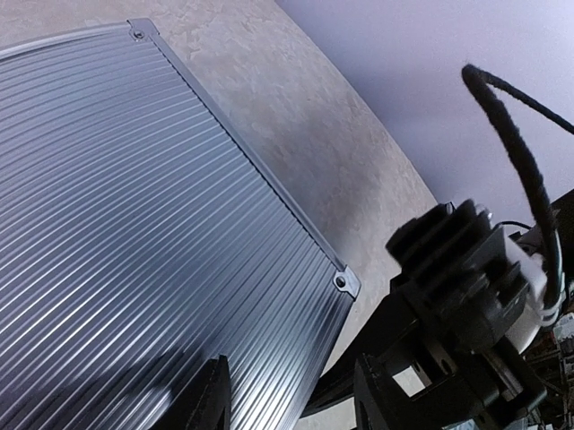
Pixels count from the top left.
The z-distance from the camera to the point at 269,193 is 6.2 in.
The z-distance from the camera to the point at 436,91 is 20.6 in.
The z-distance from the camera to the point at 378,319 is 5.3 in.
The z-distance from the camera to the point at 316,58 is 18.6 in.
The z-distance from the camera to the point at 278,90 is 13.4 in.
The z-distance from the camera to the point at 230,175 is 5.6 in.
